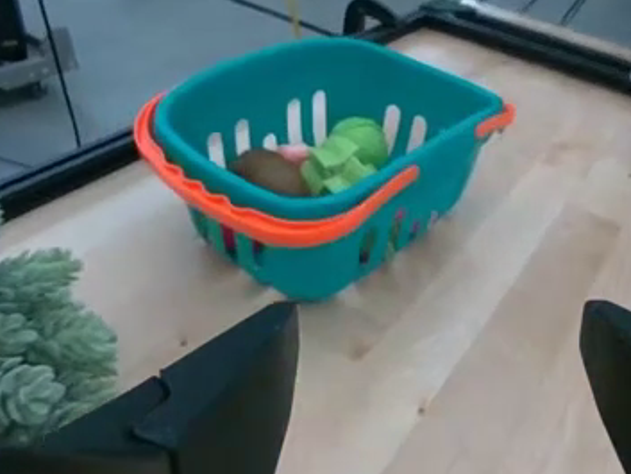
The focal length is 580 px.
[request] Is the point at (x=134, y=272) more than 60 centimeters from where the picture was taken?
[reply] no
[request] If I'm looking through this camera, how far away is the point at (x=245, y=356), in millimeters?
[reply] approximately 83 millimeters
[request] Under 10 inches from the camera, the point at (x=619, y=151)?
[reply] no
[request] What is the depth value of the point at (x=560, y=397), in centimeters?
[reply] approximately 31.7 centimeters
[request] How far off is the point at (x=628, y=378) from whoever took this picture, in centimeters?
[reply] approximately 8.4 centimeters
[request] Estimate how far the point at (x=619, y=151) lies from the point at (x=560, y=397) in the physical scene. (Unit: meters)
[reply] approximately 0.330 meters
